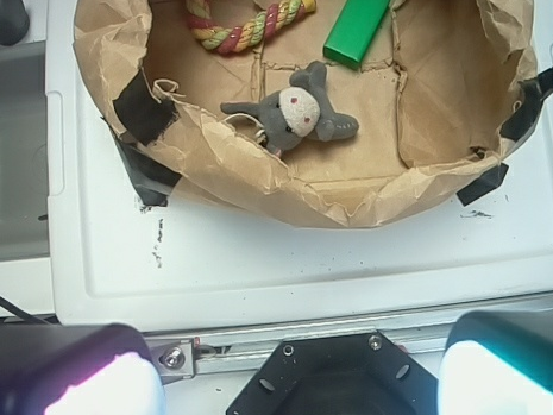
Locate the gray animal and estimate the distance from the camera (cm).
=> (x=295, y=115), 25.1 cm
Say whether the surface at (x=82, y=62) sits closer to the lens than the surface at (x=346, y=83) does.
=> yes
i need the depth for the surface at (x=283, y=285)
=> 28.1 cm
